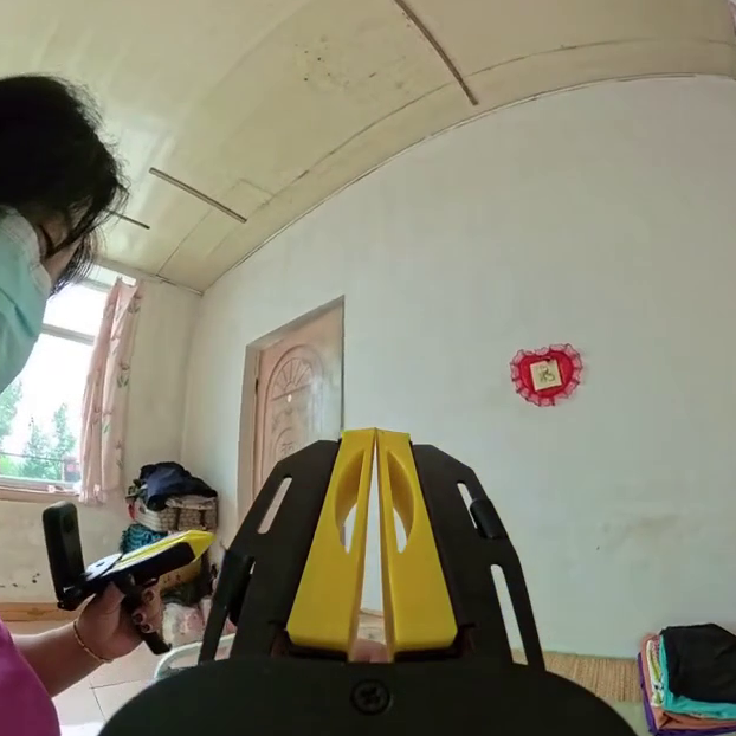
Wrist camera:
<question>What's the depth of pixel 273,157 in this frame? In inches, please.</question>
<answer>87.7 inches</answer>
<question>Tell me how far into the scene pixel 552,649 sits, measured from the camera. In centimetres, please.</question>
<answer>89.3 centimetres</answer>
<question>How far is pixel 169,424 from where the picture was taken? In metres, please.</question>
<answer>3.138 metres</answer>
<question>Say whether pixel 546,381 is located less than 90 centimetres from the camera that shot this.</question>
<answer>No</answer>
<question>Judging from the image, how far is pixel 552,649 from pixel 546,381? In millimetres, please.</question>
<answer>1150 millimetres</answer>
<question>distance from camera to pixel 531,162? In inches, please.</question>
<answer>62.8 inches</answer>
